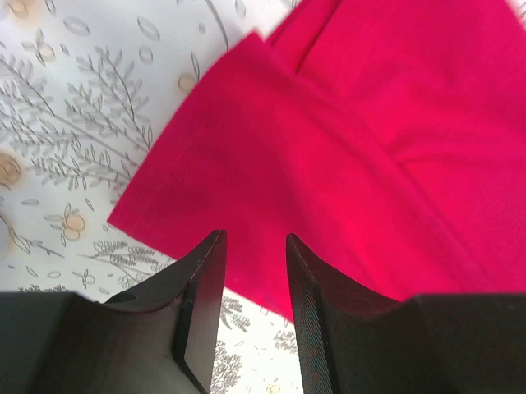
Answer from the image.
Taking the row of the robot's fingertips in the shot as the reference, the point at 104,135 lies above it.
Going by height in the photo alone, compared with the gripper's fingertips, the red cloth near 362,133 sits higher.
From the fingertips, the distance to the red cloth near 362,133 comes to 0.077 m.
